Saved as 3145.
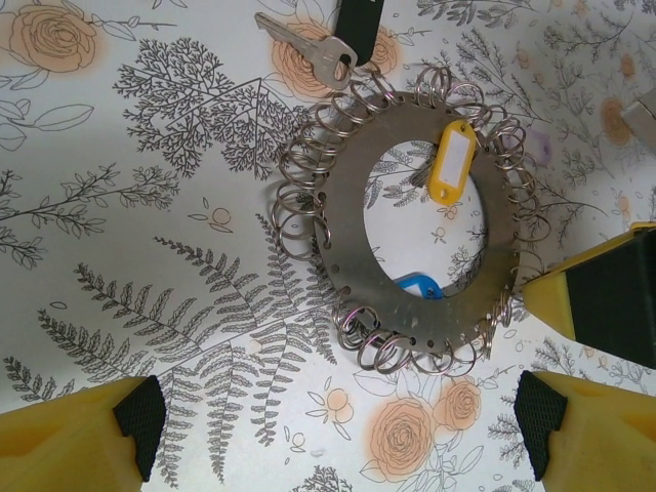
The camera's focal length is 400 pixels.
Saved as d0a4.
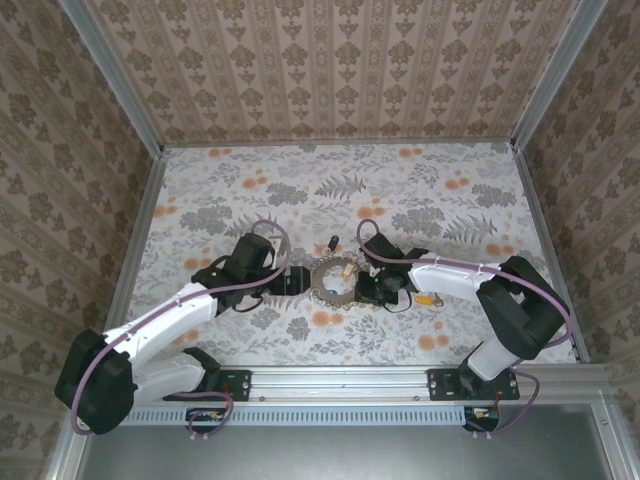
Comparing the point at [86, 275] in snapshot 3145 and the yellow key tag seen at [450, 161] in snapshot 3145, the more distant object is the yellow key tag seen at [450, 161] in snapshot 3145.
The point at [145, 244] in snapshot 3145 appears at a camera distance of 158 mm.
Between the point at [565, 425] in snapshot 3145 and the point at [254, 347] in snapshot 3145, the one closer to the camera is the point at [565, 425] in snapshot 3145.
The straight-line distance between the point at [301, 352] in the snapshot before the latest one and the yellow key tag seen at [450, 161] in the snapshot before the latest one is 131 mm.
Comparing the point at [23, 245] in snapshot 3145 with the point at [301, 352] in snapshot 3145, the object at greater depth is the point at [301, 352] in snapshot 3145.
